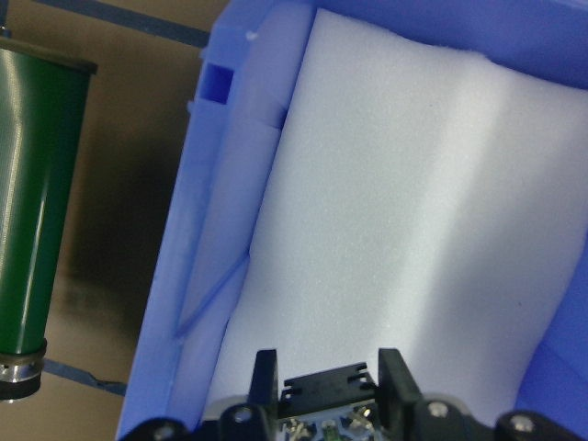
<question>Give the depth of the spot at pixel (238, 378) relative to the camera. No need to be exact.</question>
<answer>The spot at pixel (238, 378) sits about 268 mm away.</answer>
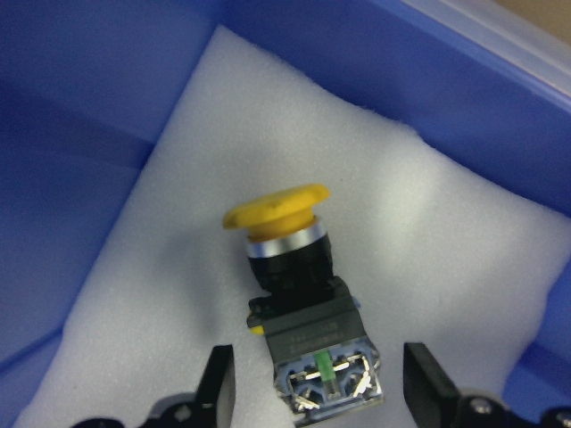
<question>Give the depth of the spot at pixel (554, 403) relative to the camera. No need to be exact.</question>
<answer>The spot at pixel (554, 403) sits about 157 mm away.</answer>
